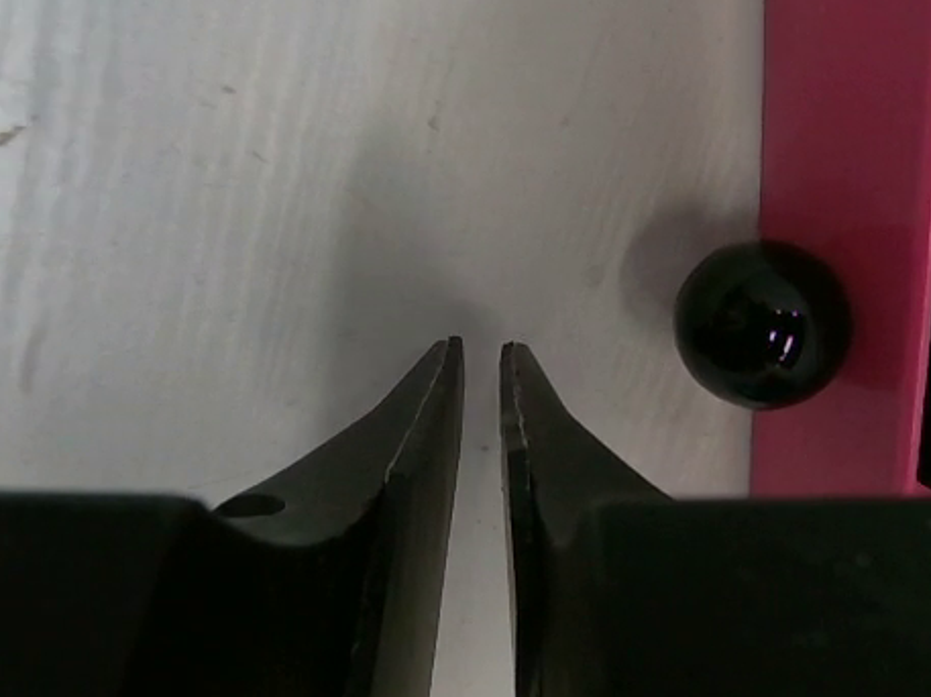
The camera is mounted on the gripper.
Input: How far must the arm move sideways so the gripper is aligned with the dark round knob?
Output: I'd say 0.048 m right.
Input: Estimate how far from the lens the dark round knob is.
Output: It's 0.133 m away.
